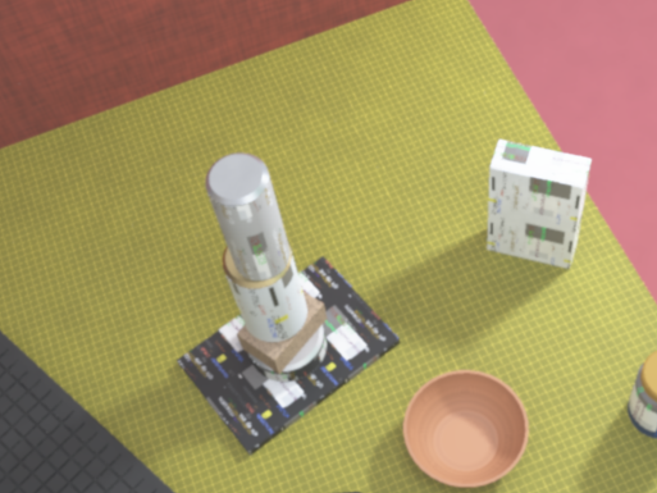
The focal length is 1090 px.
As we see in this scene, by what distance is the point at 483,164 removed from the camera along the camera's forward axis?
129.2 centimetres

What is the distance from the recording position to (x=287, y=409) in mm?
1145

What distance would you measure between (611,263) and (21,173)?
2.364 feet

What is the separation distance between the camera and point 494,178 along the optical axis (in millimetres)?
1107

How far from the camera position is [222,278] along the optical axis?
4.102ft

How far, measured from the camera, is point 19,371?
119.8cm

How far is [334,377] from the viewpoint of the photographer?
1158mm

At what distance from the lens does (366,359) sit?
1165mm

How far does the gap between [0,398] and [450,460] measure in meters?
0.488

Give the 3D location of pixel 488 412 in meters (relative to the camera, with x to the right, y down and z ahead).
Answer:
(0.166, 0.173, 1.121)

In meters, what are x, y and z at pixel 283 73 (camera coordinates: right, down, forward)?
(-0.057, -0.220, 1.397)

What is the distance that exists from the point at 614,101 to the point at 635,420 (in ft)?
4.424

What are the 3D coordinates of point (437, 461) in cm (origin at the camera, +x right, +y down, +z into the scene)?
(11.1, 21.9, 110.0)

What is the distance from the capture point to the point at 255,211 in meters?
0.909

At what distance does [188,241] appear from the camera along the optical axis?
1.282m
